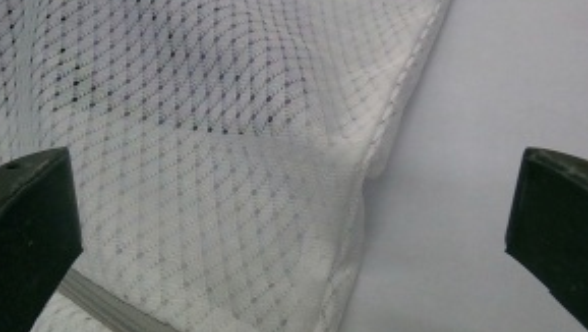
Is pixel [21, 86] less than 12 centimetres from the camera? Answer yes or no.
No.
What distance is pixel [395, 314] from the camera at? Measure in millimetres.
Approximately 136 millimetres.
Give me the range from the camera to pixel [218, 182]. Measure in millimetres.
Approximately 162 millimetres.
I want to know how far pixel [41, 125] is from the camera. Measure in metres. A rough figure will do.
Approximately 0.18 metres.
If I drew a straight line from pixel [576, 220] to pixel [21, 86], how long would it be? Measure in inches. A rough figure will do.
Approximately 8 inches.
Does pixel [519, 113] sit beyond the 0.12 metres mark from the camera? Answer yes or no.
Yes.
